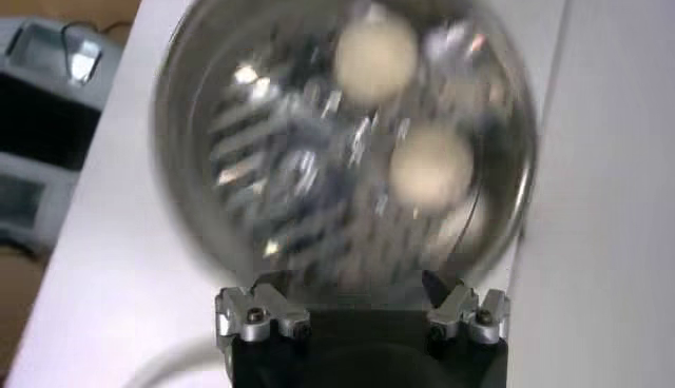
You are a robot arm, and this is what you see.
How far off is the surface at 194,159 from whoever took this picture? Reply in plain English. The estimated depth of the surface at 194,159 from the camera is 28.6 cm.
which one closer to camera, the surface at 80,72 or the surface at 537,185? Reply in plain English. Checking the surface at 80,72 against the surface at 537,185, the one with less depth is the surface at 537,185.
Compute the depth of the surface at 167,154 in camera coordinates. Reply in plain English. The surface at 167,154 is at a depth of 24.9 cm.
does the surface at 429,346 exceed 25 cm in distance from the camera
Reply YES or NO. NO
